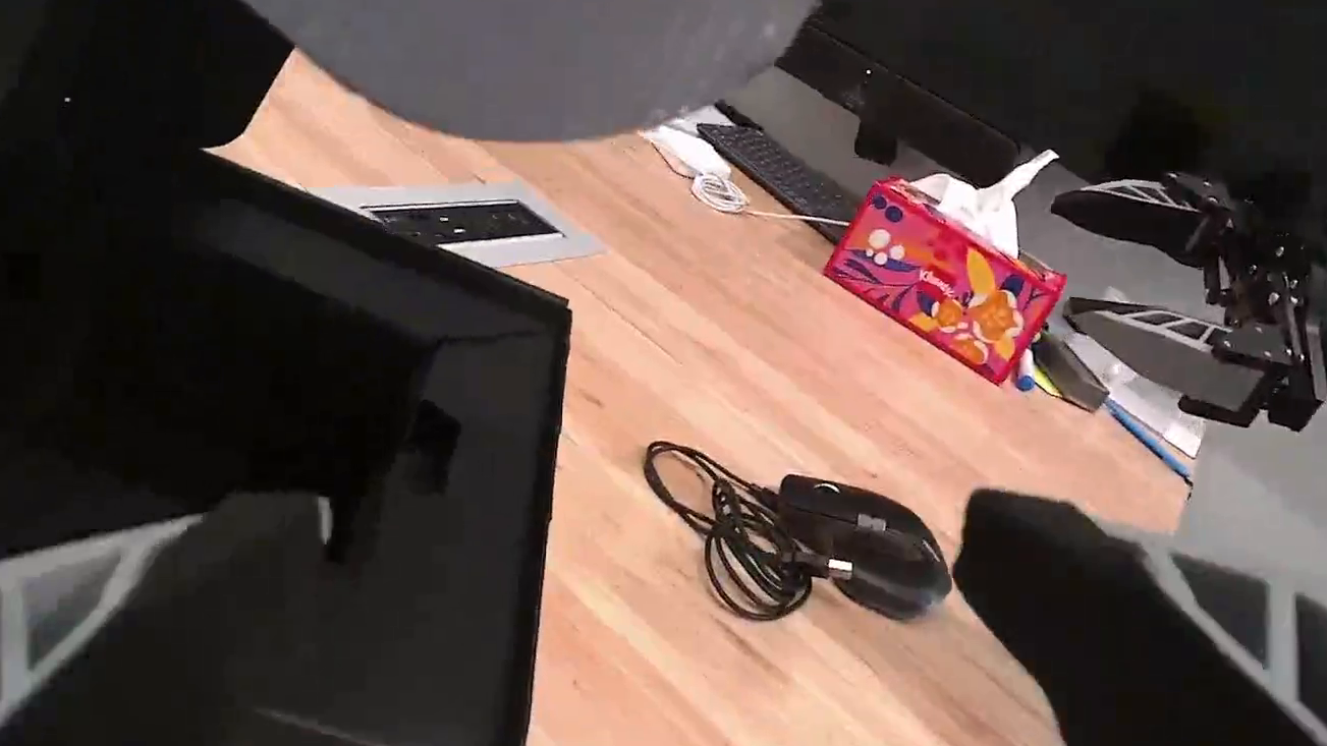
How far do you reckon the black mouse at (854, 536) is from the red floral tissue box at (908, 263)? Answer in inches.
21 inches.
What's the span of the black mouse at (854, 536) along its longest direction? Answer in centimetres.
12 centimetres.
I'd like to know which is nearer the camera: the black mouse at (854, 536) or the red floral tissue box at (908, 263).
The black mouse.
